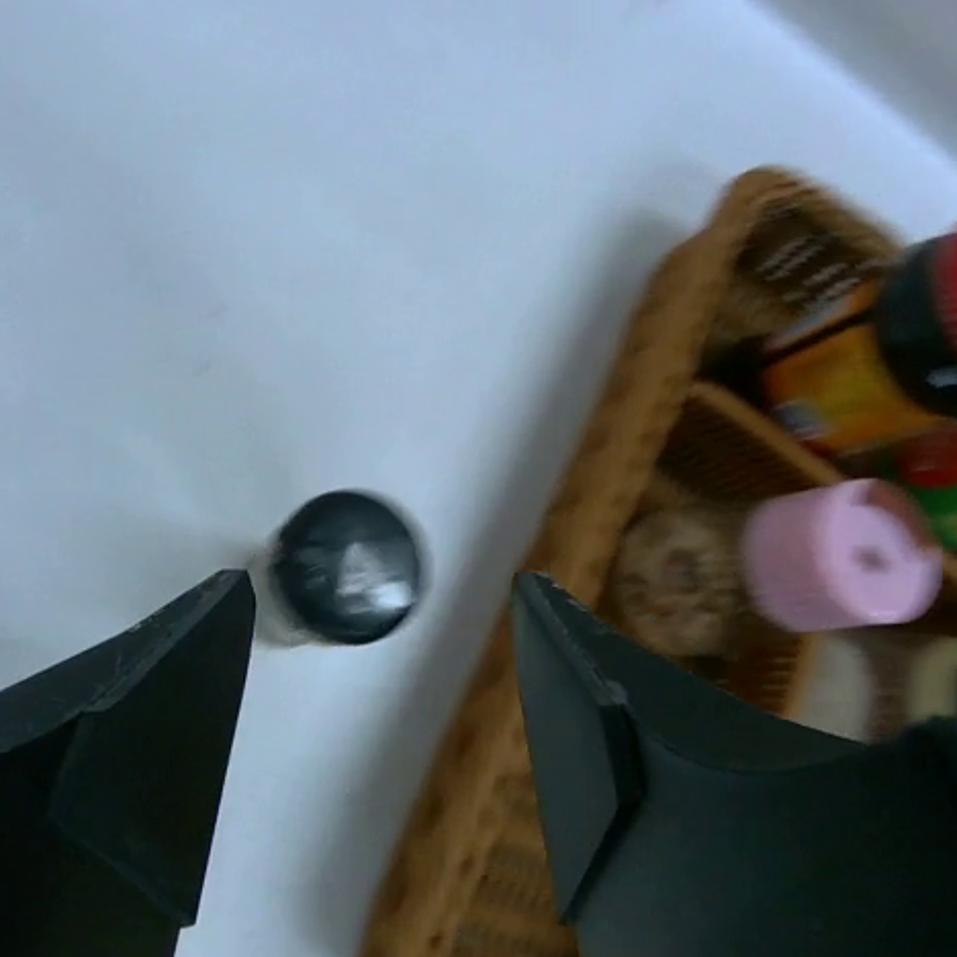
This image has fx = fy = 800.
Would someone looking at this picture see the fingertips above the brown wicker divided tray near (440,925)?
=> yes
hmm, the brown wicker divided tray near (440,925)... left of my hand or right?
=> right
